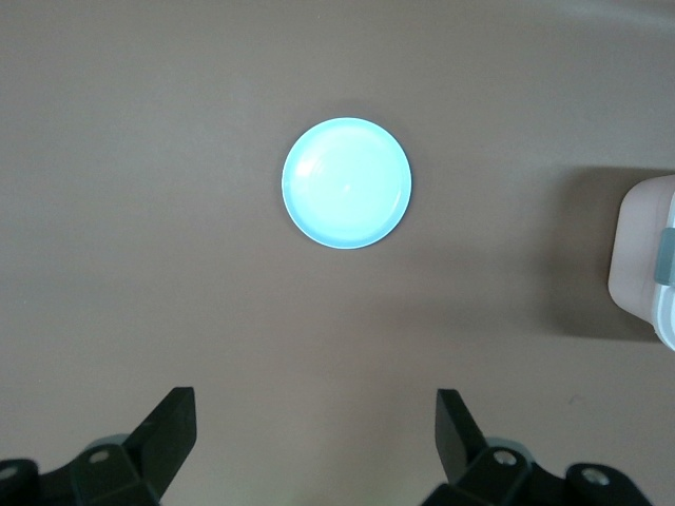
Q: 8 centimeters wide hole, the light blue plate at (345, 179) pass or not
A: nope
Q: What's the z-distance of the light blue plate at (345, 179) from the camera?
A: Depth: 23.7 inches.
